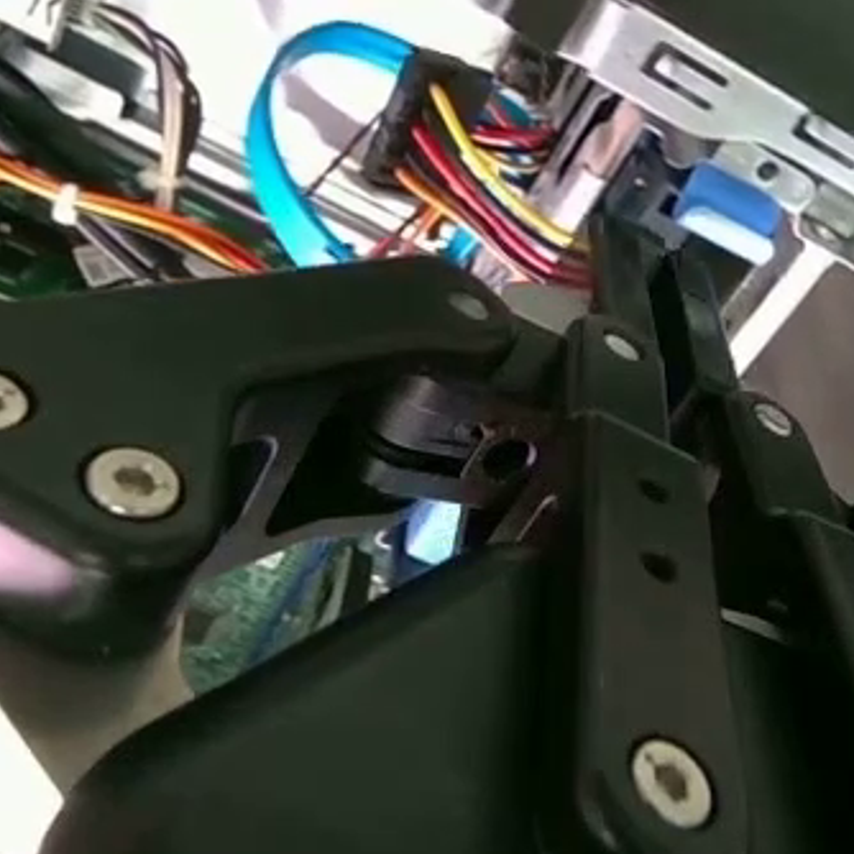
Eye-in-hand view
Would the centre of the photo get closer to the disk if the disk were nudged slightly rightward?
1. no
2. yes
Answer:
1.
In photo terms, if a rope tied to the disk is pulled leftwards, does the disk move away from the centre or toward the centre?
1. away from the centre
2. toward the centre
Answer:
2.
